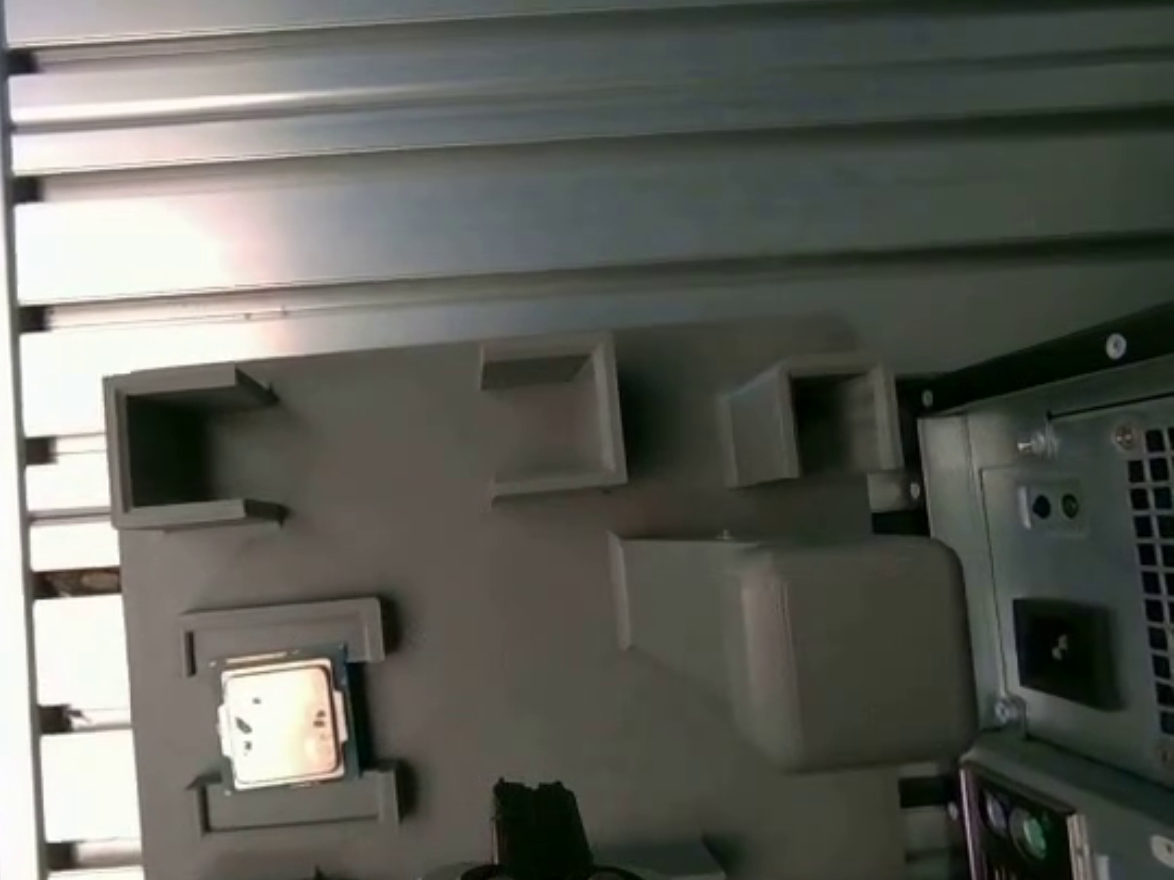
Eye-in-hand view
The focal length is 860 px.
Distance, the grey parts holder located at (818, 413) to the grey block located at (553, 385)?
The distance is about 75 millimeters.
Teleop here, how wide is the grey parts holder located at (818, 413) so I can set the jaws?
About 48 millimeters.
Looking at this photo, what's the depth of the grey parts holder located at (818, 413)?
240 millimeters.
